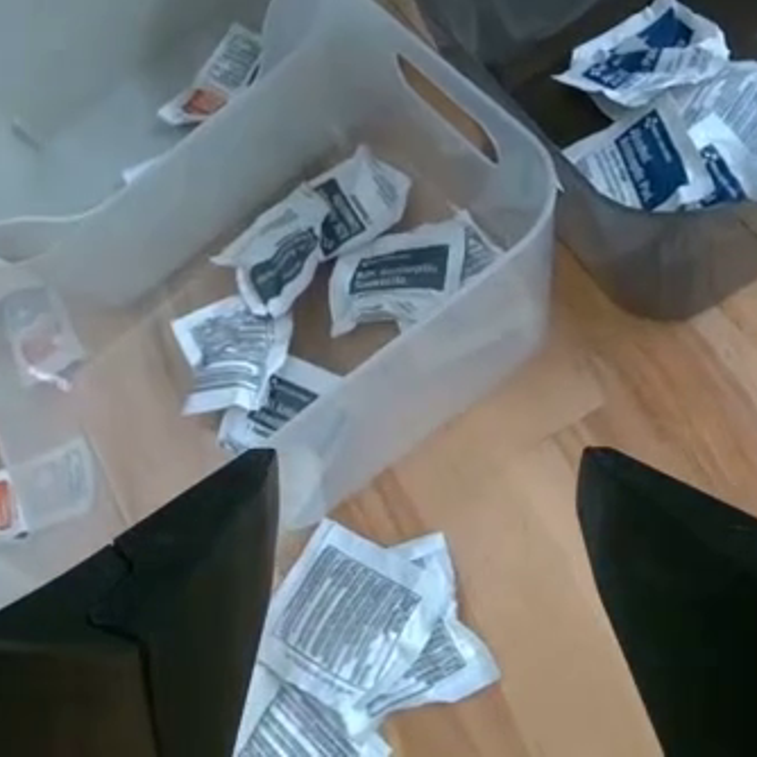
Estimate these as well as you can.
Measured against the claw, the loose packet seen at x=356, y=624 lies left.
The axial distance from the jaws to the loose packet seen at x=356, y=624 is 9.3 centimeters.
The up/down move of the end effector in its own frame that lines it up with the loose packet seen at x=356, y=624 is 10.6 centimeters down.
